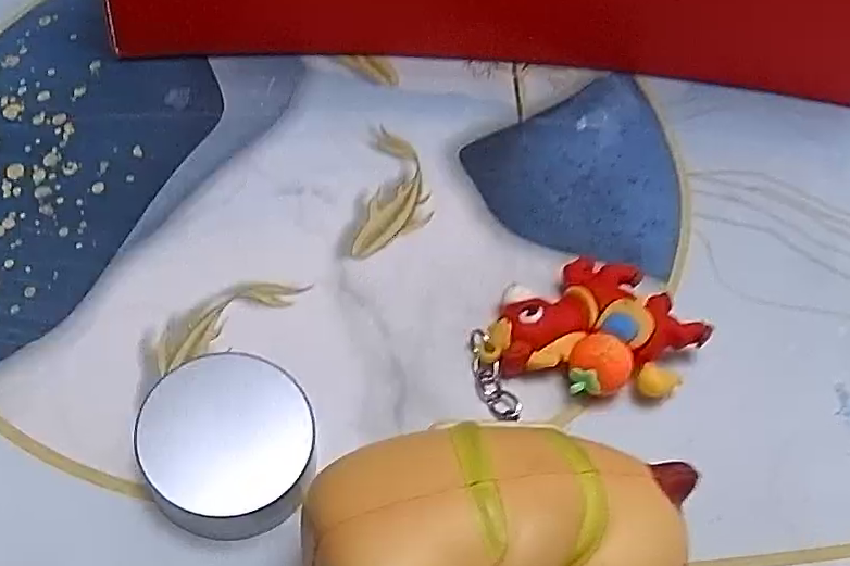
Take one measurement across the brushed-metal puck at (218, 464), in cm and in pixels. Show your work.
Actual span ≈ 4.2 cm
Edge pixels: (204, 538), (241, 354)
Span in pixels = √((241 - 204)² + (538 - 354)²) = 188 px
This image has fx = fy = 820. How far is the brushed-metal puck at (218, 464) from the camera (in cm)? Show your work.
Depth = focal length · actual span / span in pixels = 820 · 4.2 / 188 = 18.3 cm
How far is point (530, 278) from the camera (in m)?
0.219
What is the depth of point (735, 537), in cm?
19.0
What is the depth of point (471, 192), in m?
0.231
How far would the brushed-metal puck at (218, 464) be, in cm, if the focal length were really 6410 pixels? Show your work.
Depth = focal length · actual span / span in pixels = 6410 · 4.2 / 188 = 143.2 cm
